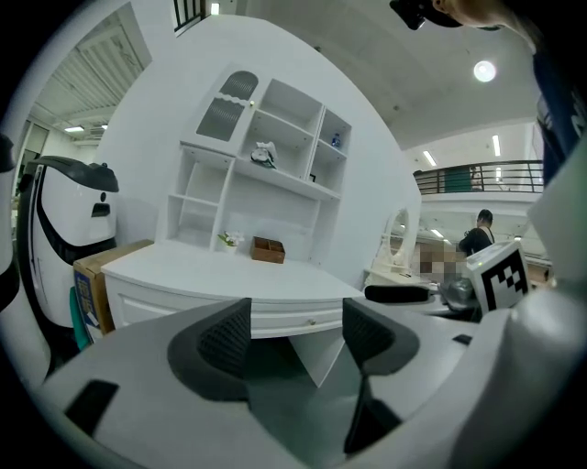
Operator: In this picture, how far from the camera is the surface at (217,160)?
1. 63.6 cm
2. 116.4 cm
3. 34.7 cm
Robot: 1
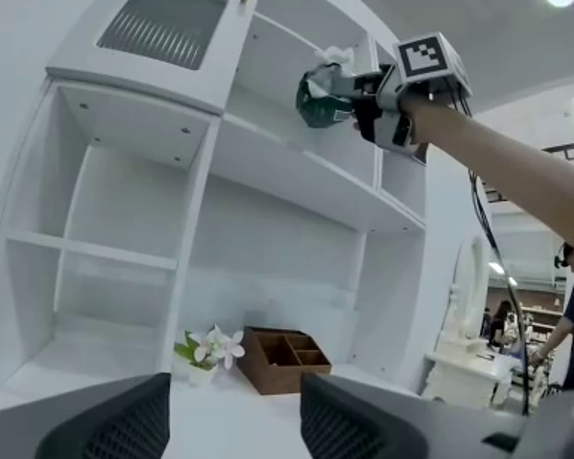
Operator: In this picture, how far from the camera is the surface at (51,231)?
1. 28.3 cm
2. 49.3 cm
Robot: 1
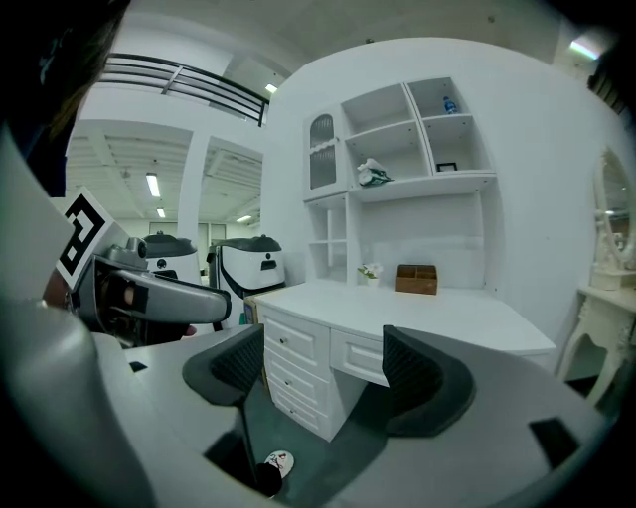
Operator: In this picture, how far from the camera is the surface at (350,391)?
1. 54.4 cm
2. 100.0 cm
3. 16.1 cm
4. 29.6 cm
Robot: 1
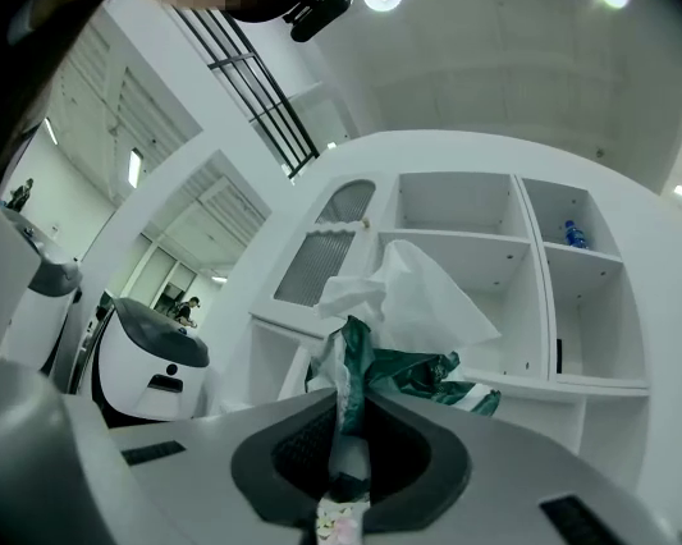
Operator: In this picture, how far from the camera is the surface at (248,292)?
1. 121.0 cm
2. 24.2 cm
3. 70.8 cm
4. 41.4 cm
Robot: 1
